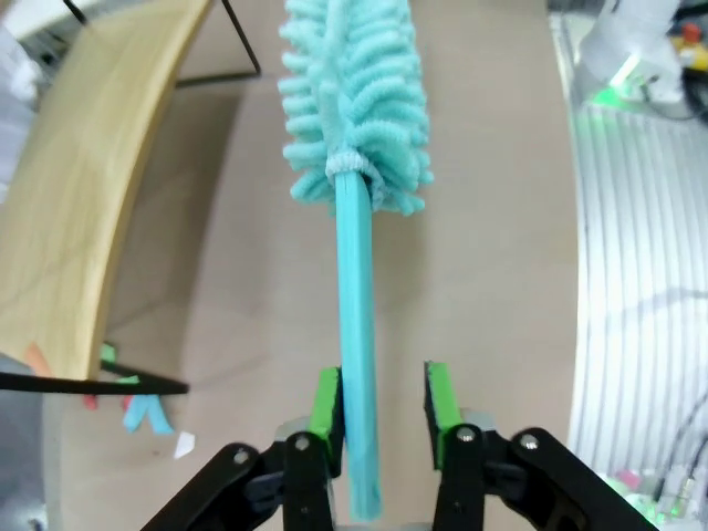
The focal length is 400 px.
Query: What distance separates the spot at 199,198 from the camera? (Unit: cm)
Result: around 44.8 centimetres
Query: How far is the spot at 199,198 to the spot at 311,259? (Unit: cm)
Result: around 16.3 centimetres
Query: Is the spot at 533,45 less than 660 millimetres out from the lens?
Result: yes
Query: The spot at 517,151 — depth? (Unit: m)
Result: around 0.413 metres
